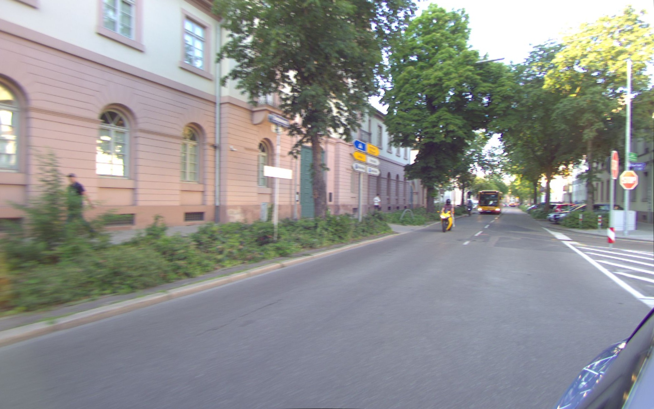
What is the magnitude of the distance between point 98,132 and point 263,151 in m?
7.75

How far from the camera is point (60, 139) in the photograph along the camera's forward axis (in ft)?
32.5

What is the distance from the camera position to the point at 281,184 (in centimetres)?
1834

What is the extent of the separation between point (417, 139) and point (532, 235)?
1099cm

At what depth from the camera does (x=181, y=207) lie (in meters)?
13.4

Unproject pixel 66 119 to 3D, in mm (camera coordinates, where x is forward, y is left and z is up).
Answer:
(10037, 7590, 2316)

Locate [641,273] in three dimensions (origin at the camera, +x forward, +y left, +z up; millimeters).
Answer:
(7303, -6884, -1508)

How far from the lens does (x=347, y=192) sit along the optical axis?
25.7m

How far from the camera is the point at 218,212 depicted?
49.1 ft

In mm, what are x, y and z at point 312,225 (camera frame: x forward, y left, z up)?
(11555, 334, -807)

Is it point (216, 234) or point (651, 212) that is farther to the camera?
point (651, 212)

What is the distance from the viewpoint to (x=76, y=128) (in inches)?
405

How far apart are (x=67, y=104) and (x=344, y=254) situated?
926 cm

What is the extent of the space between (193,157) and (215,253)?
8363 mm

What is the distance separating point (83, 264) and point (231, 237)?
3.37 m

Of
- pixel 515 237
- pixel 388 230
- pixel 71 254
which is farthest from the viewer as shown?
pixel 388 230

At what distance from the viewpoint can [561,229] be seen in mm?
19719

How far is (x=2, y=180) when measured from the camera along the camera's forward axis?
8.94 meters

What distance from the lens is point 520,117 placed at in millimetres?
24792

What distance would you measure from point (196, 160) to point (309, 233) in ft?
21.7

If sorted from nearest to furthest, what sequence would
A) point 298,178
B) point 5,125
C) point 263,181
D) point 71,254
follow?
point 71,254 → point 5,125 → point 263,181 → point 298,178

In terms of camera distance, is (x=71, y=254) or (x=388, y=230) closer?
(x=71, y=254)

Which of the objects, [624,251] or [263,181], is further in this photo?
[263,181]
